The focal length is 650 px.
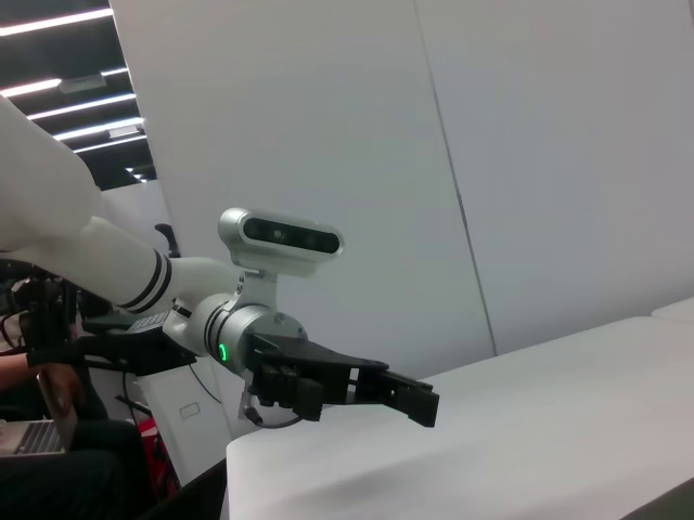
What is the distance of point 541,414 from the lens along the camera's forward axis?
655mm

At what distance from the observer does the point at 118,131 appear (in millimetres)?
5318

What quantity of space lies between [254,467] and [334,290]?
299mm

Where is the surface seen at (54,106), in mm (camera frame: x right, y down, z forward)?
(-2187, -1139, 4857)

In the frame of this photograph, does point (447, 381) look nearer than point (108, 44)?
Yes

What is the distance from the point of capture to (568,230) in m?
0.99

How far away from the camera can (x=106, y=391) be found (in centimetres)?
201.7

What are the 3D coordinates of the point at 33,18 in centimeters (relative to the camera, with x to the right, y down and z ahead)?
(-188.6, -143.3, 389.9)

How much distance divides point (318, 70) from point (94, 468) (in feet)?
4.04

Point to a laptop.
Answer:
(34, 432)

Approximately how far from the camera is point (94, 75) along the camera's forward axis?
4.73 metres

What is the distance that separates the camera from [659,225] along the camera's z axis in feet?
3.29

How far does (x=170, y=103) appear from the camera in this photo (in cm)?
87.8

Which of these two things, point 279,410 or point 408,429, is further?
point 279,410

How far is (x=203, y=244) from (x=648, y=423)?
583mm

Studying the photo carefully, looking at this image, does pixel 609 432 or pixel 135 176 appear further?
pixel 135 176

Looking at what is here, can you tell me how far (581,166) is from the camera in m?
0.98

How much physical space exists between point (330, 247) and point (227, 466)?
1.064 ft
